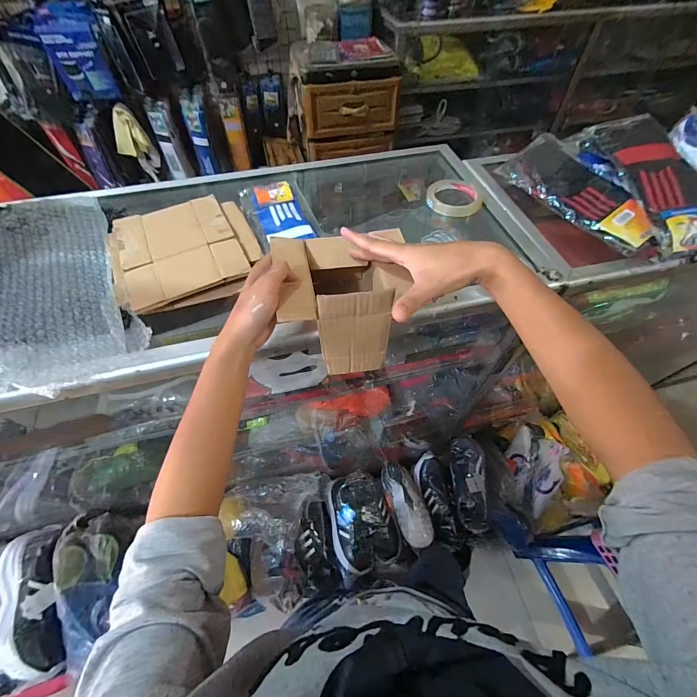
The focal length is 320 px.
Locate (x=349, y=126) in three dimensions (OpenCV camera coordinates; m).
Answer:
(0.004, -0.983, 1.434)

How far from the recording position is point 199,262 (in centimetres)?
46.0

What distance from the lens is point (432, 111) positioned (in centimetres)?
166.3

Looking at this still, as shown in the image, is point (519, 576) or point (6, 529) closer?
point (6, 529)

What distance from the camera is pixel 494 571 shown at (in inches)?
44.82

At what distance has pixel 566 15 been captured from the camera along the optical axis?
1.486 m

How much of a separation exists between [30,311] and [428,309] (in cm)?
53.4

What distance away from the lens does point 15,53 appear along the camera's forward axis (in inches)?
47.24

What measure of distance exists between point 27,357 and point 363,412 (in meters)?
0.564

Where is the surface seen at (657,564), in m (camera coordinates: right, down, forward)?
(0.200, 0.140, 0.210)

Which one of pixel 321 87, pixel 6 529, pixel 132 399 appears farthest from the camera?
pixel 321 87

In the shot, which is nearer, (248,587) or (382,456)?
(248,587)

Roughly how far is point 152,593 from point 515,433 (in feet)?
3.800

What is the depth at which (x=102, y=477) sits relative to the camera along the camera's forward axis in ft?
2.704

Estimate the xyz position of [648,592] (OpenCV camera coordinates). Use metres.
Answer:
(0.200, 0.162, 0.215)

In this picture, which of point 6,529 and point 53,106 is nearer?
point 6,529

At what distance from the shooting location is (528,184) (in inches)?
23.69

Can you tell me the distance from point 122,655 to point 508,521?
1141 mm

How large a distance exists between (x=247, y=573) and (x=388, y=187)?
200.7 centimetres

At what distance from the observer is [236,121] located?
5.228 ft

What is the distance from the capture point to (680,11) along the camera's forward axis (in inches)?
64.10

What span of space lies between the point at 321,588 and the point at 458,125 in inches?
83.73

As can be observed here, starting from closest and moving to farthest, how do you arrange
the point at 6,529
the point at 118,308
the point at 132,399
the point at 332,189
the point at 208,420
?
the point at 208,420 → the point at 118,308 → the point at 132,399 → the point at 6,529 → the point at 332,189
